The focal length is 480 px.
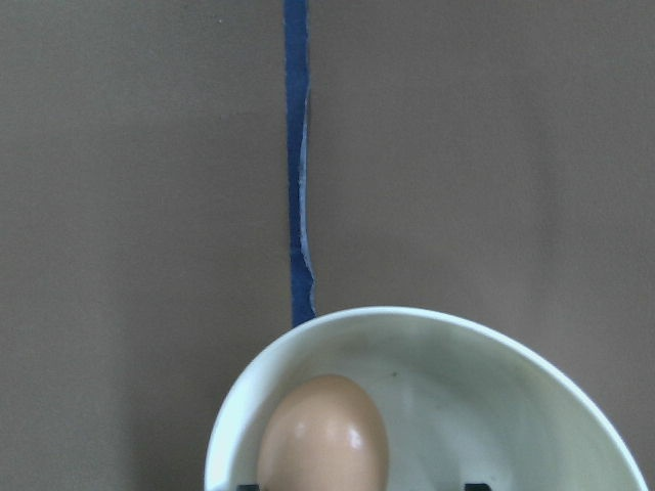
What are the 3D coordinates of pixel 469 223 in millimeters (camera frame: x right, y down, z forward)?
(49, -9, 165)

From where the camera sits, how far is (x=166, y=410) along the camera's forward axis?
8.29 inches

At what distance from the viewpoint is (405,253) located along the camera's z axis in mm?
172

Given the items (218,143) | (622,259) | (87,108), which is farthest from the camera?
(87,108)

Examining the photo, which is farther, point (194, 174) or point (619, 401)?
point (194, 174)

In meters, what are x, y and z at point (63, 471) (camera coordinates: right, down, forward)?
(-0.130, 0.109, 0.232)

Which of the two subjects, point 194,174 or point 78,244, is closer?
point 194,174

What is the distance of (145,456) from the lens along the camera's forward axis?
21.5 centimetres

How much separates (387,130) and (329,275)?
0.191 ft

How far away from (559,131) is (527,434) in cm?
9.9

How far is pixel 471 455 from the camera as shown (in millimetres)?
164

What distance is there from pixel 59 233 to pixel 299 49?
0.468ft

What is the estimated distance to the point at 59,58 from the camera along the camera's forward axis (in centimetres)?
22.2

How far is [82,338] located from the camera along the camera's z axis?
0.23m

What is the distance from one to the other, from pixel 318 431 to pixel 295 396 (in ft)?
0.05

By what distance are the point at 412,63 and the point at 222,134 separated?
8.0 centimetres

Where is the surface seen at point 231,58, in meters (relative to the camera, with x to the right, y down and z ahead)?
(-0.039, -0.077, 0.192)

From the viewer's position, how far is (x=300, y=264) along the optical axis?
186 mm

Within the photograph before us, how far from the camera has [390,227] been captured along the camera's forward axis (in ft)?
0.57

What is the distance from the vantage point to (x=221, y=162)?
0.643ft

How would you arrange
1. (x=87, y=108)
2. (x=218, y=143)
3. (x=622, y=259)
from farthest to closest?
1. (x=87, y=108)
2. (x=218, y=143)
3. (x=622, y=259)

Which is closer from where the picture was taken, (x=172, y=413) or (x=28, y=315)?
(x=172, y=413)

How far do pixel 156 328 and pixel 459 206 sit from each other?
0.456ft
